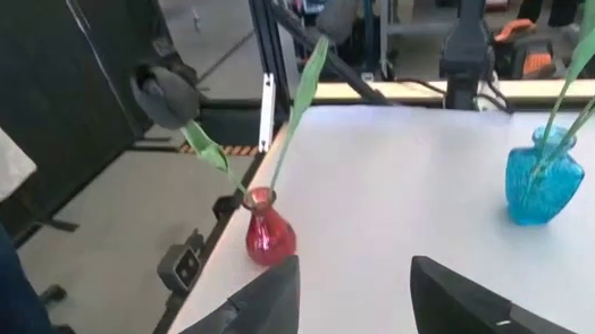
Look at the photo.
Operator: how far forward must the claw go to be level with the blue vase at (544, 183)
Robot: 33.3 centimetres
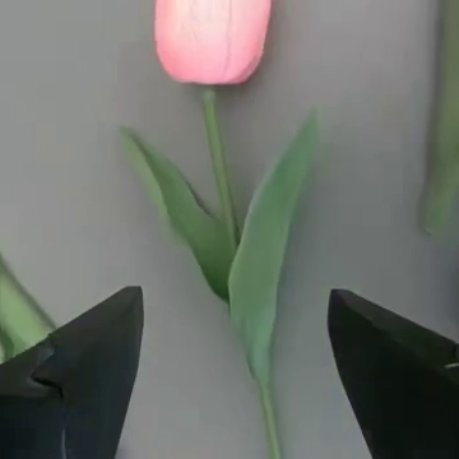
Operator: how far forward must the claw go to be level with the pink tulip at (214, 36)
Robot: 3.5 centimetres
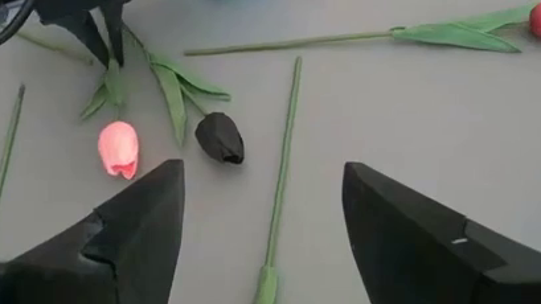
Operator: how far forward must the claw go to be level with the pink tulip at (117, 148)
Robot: 20.9 centimetres
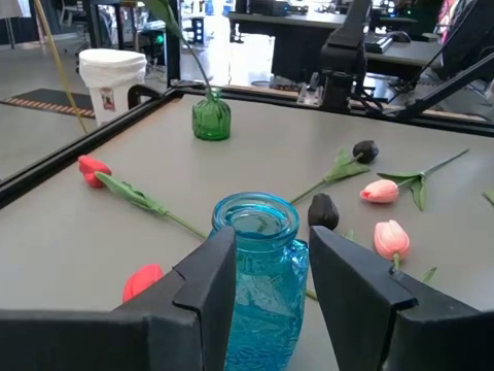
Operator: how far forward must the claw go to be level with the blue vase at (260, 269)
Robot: 4.9 centimetres
